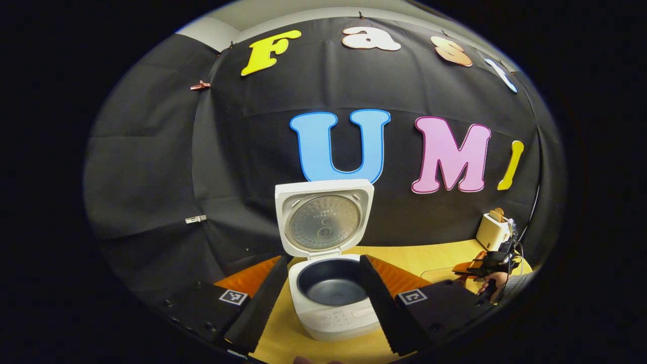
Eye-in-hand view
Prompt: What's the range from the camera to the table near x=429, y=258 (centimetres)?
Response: The depth is 51 cm.

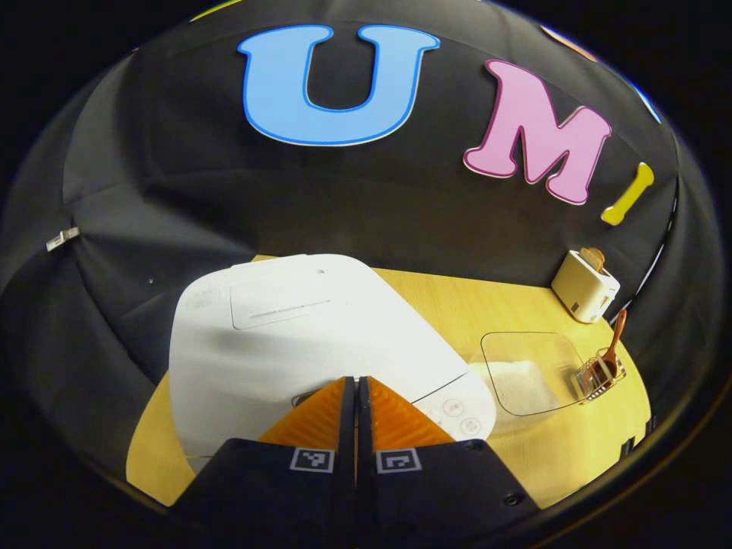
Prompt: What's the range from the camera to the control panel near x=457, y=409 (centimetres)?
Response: The depth is 12 cm.

